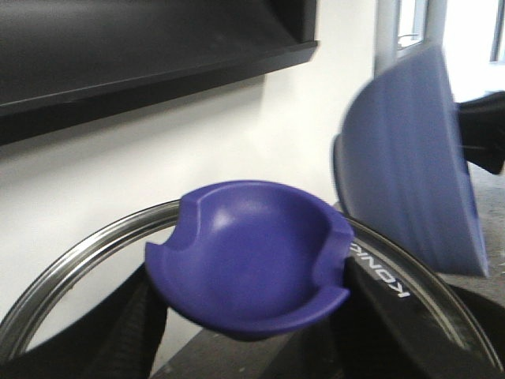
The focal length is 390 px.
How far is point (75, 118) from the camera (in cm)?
24.0
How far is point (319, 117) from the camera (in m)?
0.640
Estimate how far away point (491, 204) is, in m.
0.710
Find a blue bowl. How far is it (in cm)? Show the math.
Position in the image: (249, 264)
Edge pixels: (146, 250), (343, 269)
Size in pixels = √((343 − 146)² + (269 − 250)²) = 198 px
Actual size ≈ 5.3 cm
Depth = focal length × actual size ÷ size in pixels = 390 × 5.3 ÷ 198 = 10.4 cm
